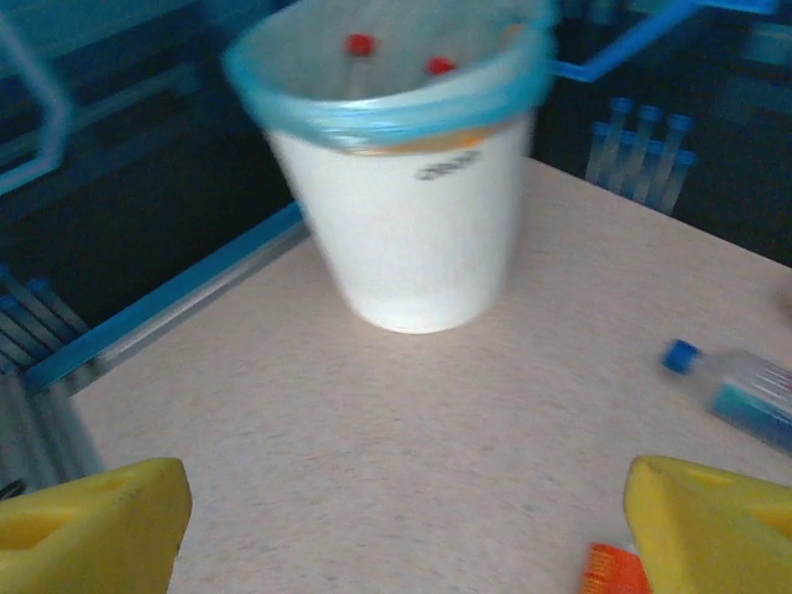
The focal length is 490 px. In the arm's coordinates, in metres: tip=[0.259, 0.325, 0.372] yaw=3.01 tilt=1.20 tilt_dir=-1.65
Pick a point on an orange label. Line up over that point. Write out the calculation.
Orange label: pixel (614, 569)
Going straight down, the gripper lands: below the image
Offset right in the image ≈ 0.111 m
Offset up in the image ≈ 0.051 m
Image right, in the arm's axes = (cos(yaw), sin(yaw)) = (cos(3.01), sin(3.01)) = (-0.991, 0.131)
Image up, in the arm's axes = (-sin(yaw), cos(yaw)) = (-0.131, -0.991)
Move = offset right × image right + offset up × image up = 0.111 × (-0.991, 0.131) + 0.051 × (-0.131, -0.991) = (-0.117, -0.036) m
New position = tip + move = (0.259, 0.325) + (-0.117, -0.036) = (0.142, 0.289) m
Distance to move = √((-0.117)² + (-0.036)²) = 0.122 m
Lined up before the move (within 0.02 m)? 0.122 ≥ 0.02, so no
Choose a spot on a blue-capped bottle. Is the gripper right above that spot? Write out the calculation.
Blue-capped bottle: pixel (744, 389)
Going straight down, the gripper lands: below the image
Offset right in the image ≈ 0.261 m
Offset up in the image ≈ 0.188 m
Image right, in the arm's axes = (cos(yaw), sin(yaw)) = (cos(3.01), sin(3.01)) = (-0.991, 0.131)
Image up, in the arm's axes = (-sin(yaw), cos(yaw)) = (-0.131, -0.991)
Move = offset right × image right + offset up × image up = 0.261 × (-0.991, 0.131) + 0.188 × (-0.131, -0.991) = (-0.283, -0.152) m
New position = tip + move = (0.259, 0.325) + (-0.283, -0.152) = (-0.024, 0.173) m
Distance to move = √((-0.283)² + (-0.152)²) = 0.321 m
Lined up (within 0.02 m)? 0.321 ≥ 0.02, so no
